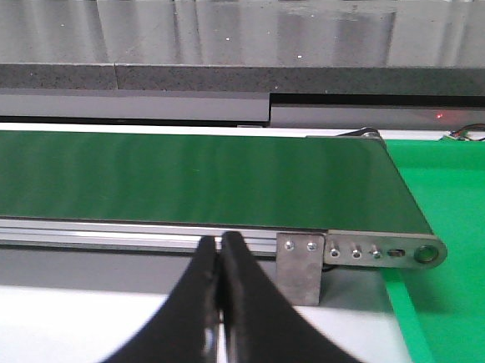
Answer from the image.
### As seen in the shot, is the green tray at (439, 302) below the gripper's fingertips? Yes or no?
Yes.

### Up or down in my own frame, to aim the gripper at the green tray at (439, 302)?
To aim directly at the green tray at (439, 302), the end effector must shift, in its own frame, down.

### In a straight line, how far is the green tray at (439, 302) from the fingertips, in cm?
Distance from the claw tips to the green tray at (439, 302) is estimated at 27.3 centimetres.

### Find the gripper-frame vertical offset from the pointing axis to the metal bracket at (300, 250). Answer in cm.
The TCP, moving up or down in the tool frame to center on the metal bracket at (300, 250), needs to go 10.0 centimetres down.

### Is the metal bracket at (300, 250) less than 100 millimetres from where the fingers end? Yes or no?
no

